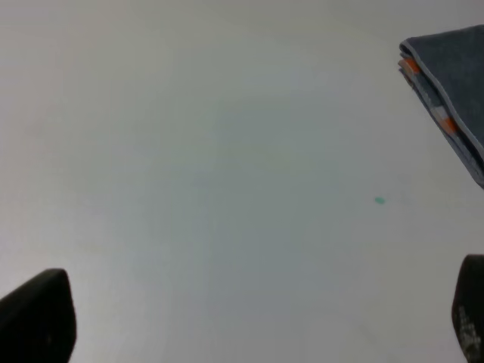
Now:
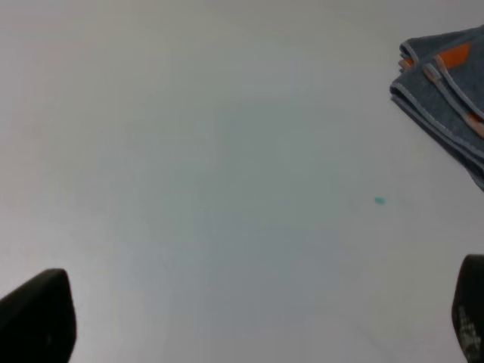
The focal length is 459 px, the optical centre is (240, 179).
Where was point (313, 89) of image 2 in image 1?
[313, 89]
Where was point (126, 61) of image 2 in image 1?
[126, 61]
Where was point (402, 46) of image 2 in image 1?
[402, 45]
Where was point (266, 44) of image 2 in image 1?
[266, 43]
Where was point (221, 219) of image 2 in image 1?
[220, 219]
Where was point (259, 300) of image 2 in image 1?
[259, 300]
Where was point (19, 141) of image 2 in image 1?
[19, 141]
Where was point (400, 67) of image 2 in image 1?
[399, 67]
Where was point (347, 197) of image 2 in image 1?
[347, 196]
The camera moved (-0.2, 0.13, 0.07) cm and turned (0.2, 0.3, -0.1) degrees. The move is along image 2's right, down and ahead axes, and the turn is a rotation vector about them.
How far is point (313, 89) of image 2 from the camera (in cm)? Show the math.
Match in image 1: (313, 89)
Lens distortion: small
With the camera's turn undone = (313, 89) rotated by (-0.2, -0.3, 0.1) degrees = (311, 91)
Shift in x = 311 − 313 = -2 px, too small to triangulate
Depth ≈ 44.0 cm
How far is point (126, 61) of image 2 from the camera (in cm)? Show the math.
Match in image 1: (126, 61)
Lens distortion: small
With the camera's turn undone = (126, 61) rotated by (-0.2, -0.3, 0.1) degrees = (124, 62)
Shift in x = 124 − 126 = -2 px, too small to triangulate
Depth ≈ 43.9 cm
